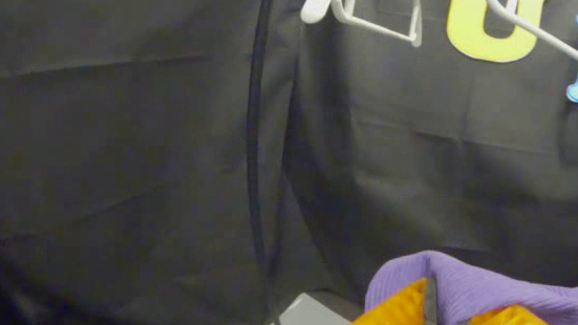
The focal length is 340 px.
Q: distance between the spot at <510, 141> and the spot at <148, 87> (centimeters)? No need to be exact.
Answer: Approximately 97 cm.
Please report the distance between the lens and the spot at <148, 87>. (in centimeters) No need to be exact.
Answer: Approximately 79 cm.
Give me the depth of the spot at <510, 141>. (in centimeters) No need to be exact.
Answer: Approximately 75 cm.
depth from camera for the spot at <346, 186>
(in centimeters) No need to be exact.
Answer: Approximately 103 cm.
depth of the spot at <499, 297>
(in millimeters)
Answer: Approximately 99 mm.
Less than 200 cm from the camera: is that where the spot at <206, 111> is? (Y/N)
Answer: Y.
